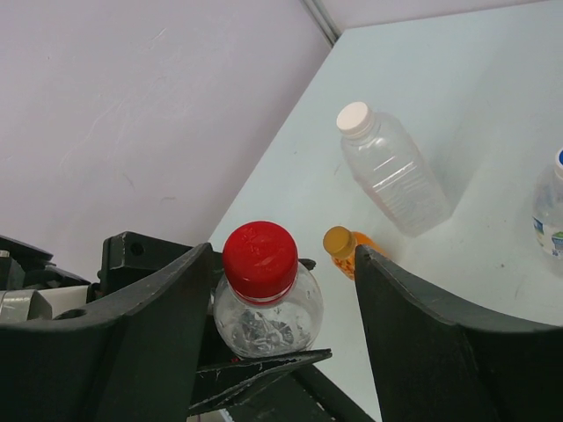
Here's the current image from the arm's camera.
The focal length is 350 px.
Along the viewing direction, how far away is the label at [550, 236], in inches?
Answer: 12.0 in
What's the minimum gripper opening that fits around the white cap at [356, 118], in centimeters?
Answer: 3.8 cm
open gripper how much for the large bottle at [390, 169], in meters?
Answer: 0.078 m
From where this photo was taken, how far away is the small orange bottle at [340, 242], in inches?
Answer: 17.4 in
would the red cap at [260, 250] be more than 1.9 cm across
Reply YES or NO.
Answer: YES
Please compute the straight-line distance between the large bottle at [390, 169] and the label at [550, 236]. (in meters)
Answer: 0.165 m
